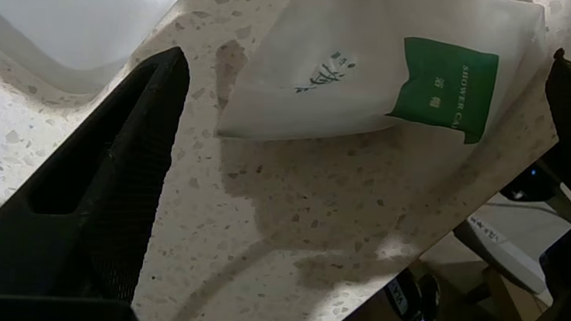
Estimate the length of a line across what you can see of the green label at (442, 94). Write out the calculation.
True size: about 2.2 cm
Opposite edges: (435, 125), (454, 45)
Apparent size = sqrt((454 - 435)^2 + (125 - 45)^2) = 82 px
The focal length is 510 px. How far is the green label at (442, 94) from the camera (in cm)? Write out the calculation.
Depth = focal length * true size / apparent size = 510 * 2.2 / 82 = 13.7 cm
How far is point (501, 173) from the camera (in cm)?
18.2
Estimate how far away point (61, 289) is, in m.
0.07
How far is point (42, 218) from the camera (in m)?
0.08
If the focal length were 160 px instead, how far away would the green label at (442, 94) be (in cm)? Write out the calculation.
Depth = focal length * true size / apparent size = 160 * 2.2 / 82 = 4.3 cm
